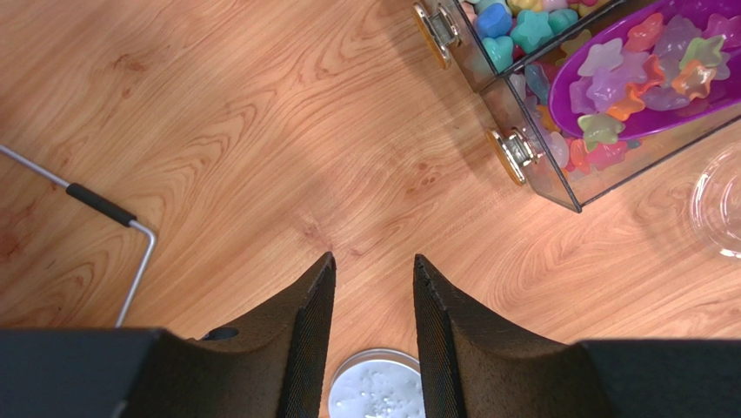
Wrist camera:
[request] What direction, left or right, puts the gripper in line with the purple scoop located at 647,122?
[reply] Right
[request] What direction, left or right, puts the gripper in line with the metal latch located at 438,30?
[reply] Right
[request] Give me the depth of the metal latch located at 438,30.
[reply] Approx. 8.1 in
